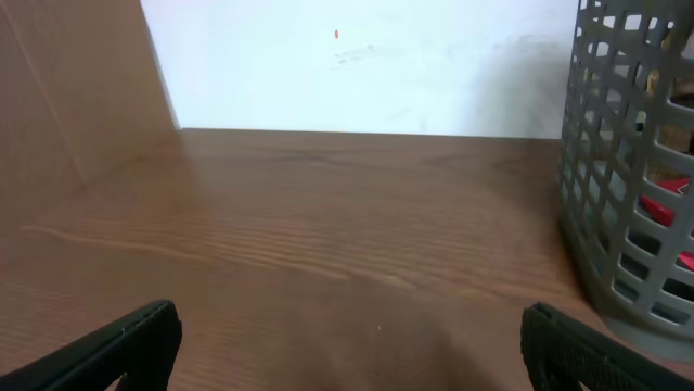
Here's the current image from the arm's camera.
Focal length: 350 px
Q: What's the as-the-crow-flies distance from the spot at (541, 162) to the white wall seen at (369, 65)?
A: Best guess: 0.304 metres.
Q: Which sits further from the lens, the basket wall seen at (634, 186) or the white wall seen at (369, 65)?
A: The white wall is farther.
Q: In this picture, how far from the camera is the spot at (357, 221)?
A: It's 0.416 metres away.
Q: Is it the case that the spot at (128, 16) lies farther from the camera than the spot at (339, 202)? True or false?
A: True
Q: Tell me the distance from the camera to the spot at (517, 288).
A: I'd say 0.313 metres.
